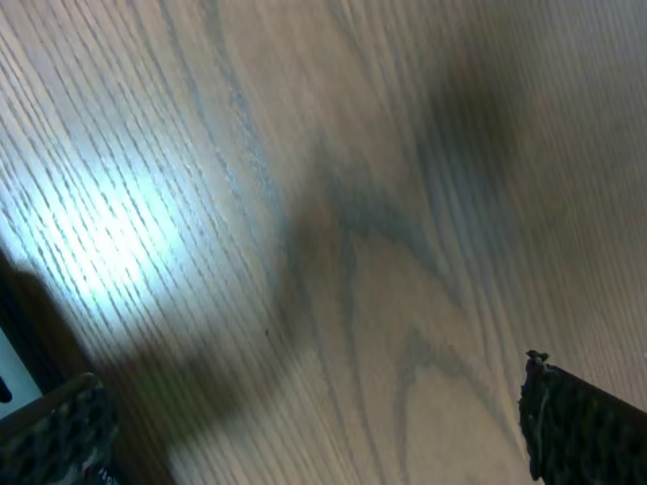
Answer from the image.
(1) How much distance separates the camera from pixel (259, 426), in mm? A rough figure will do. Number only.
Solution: 237
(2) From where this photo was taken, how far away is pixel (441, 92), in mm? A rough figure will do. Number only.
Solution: 227
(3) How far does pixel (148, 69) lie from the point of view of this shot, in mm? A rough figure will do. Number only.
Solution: 204
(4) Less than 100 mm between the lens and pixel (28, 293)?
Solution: No.
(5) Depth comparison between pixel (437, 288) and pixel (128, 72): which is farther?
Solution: pixel (437, 288)
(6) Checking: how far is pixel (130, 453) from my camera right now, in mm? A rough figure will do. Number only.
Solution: 228
